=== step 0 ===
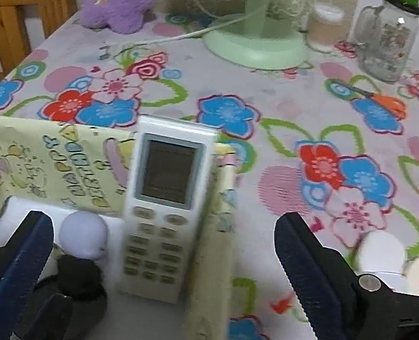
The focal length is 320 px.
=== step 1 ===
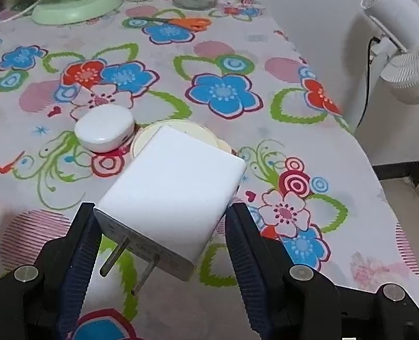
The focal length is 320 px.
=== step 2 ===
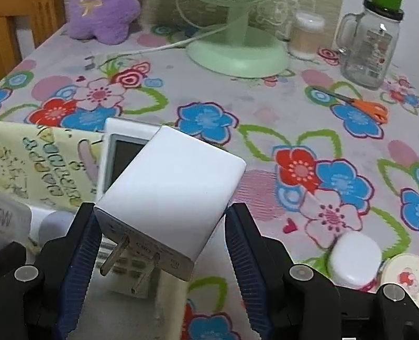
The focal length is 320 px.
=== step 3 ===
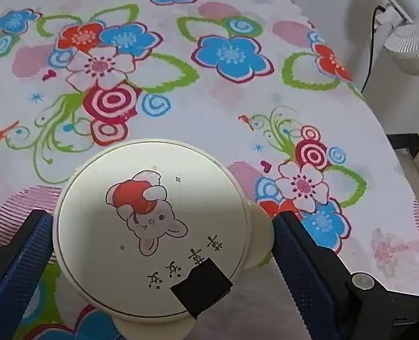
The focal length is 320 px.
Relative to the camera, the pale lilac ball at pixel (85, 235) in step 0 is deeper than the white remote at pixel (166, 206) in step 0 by 45 mm.
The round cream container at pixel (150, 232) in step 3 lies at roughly 113 mm from the camera.
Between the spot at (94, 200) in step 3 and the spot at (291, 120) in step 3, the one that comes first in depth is the spot at (94, 200) in step 3.
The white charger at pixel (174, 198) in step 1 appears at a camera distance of 109 mm.
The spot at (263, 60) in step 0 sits 445 mm from the camera.
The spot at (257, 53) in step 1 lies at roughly 407 mm from the camera.
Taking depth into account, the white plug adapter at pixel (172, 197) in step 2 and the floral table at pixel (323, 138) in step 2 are 317 mm apart.
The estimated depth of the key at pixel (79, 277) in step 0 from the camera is 206 mm.
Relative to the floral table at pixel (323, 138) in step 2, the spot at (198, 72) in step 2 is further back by 80 mm.
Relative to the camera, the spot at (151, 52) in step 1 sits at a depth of 392 mm.
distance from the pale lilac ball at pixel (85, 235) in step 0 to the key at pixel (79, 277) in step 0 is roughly 35 mm
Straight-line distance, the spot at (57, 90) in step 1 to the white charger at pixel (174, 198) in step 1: 286 mm.
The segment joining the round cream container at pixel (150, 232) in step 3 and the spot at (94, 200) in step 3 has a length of 25 mm.
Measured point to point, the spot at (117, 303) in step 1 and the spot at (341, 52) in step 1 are 811 mm apart.
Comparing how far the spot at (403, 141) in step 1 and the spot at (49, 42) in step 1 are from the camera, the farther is the spot at (403, 141) in step 1.
